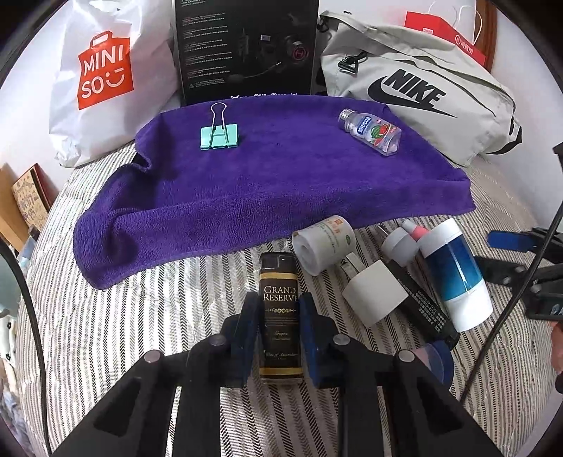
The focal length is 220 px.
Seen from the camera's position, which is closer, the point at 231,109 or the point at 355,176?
the point at 355,176

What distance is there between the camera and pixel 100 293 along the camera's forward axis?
12.2 centimetres

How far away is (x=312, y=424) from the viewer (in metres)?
0.085

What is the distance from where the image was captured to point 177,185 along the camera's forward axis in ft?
0.584

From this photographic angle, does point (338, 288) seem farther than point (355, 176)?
No

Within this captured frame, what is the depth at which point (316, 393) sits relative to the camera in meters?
0.095

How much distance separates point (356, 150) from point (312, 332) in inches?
8.51

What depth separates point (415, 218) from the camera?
0.558 ft

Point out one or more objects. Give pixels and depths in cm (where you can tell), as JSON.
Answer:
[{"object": "mint painted-metal binder clip", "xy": [220, 135], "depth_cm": 20.9}, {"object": "fluffy purple terry-cloth towel", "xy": [274, 182], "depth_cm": 18.1}, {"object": "glossy clear plastic bottle", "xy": [371, 132]}, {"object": "striped woven fabric bedcover", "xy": [140, 316], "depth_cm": 11.6}]

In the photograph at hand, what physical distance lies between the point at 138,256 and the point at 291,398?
0.136 m

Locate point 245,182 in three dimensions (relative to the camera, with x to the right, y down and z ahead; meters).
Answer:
(-0.029, -0.053, 0.181)

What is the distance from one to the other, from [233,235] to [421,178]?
8.63 inches

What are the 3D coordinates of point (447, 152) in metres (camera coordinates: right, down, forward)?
(0.275, -0.150, 0.248)

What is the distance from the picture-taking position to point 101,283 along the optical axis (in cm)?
11.8

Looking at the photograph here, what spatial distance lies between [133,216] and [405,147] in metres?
0.304

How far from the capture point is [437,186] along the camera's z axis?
0.146 meters

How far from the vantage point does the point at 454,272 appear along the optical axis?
0.342ft
